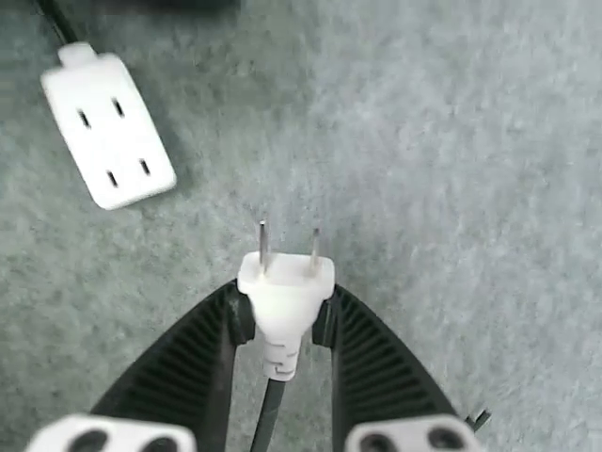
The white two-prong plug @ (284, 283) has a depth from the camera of 0.109 m.
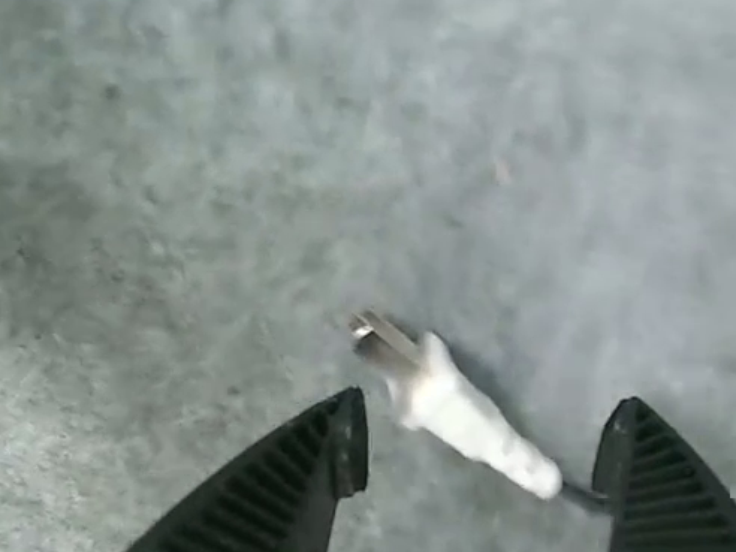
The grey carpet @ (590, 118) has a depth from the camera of 0.118 m.
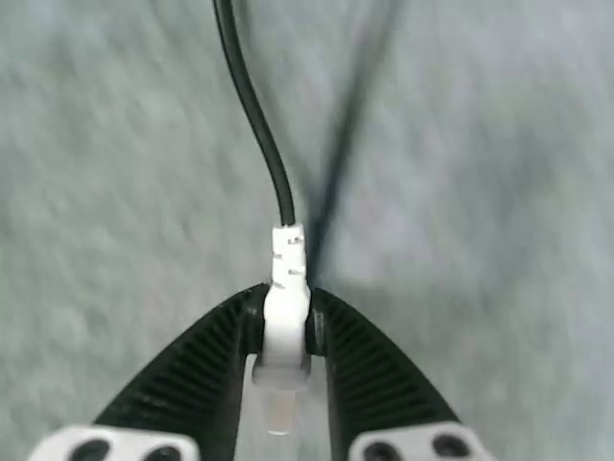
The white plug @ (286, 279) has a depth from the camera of 0.112 m.
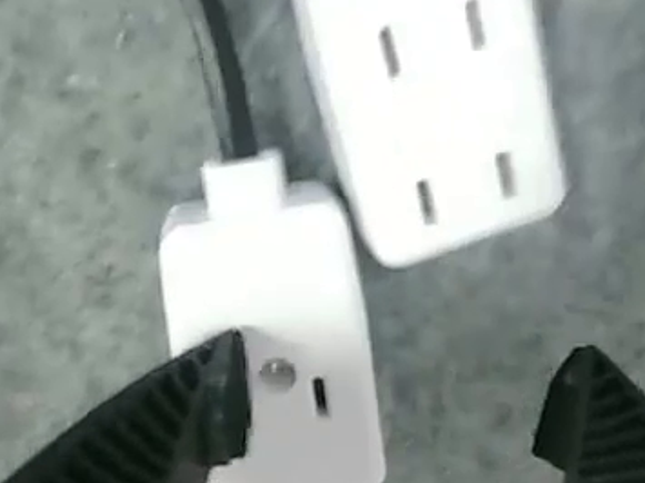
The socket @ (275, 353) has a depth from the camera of 0.124 m.
